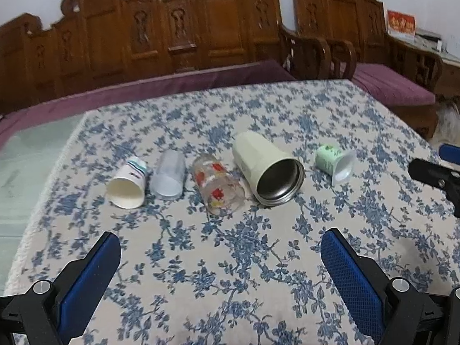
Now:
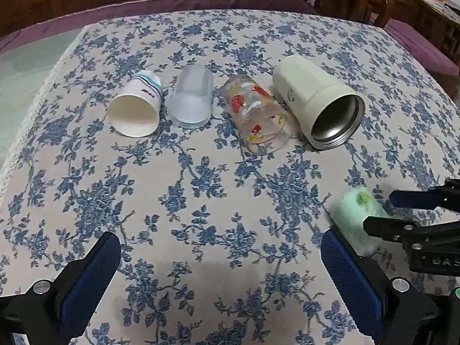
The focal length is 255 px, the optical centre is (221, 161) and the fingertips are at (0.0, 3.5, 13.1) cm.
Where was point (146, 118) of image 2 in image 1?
[135, 194]
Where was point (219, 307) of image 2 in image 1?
[187, 326]
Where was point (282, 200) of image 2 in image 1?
[237, 248]
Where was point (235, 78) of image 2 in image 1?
[202, 157]
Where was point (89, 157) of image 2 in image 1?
[94, 224]
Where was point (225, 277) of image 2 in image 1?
[191, 305]
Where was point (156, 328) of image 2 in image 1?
[141, 341]
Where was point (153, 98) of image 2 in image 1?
[139, 179]
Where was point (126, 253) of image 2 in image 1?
[121, 289]
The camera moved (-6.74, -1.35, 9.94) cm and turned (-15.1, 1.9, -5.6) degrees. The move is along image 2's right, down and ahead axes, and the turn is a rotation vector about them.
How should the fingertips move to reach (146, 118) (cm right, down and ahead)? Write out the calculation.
Same point in image 1: (135, 194)
Lens distortion: too large to triangulate
Depth ≈ 32.2 cm
Right of the camera ≈ -9.9 cm
Down from the camera ≈ -5.6 cm
Offset = (right, down, depth) - fingertips = (-9.9, -5.6, 32.2) - (0.0, 3.5, 13.1) = (-9.9, -9.1, 19.1) cm
Between the fingers? no
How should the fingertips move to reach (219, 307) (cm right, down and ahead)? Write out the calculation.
Same point in image 1: (187, 326)
Lens distortion: too large to triangulate
Depth ≈ 21.4 cm
Right of the camera ≈ -0.2 cm
Down from the camera ≈ 13.8 cm
Offset = (right, down, depth) - fingertips = (-0.2, 13.8, 21.4) - (0.0, 3.5, 13.1) = (-0.2, 10.3, 8.3) cm
Between the fingers? no
